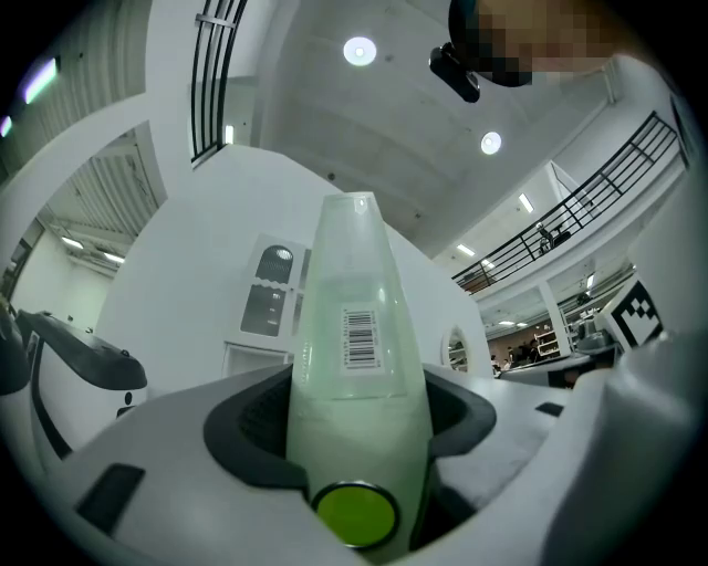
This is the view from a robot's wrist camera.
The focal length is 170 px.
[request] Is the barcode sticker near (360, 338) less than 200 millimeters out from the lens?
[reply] Yes
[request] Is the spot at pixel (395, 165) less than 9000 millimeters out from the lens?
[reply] Yes
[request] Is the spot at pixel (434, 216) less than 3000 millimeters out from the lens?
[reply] No
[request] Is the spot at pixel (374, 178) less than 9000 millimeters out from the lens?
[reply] Yes
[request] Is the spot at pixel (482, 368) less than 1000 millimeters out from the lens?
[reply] No
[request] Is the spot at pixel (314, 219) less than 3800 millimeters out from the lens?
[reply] Yes
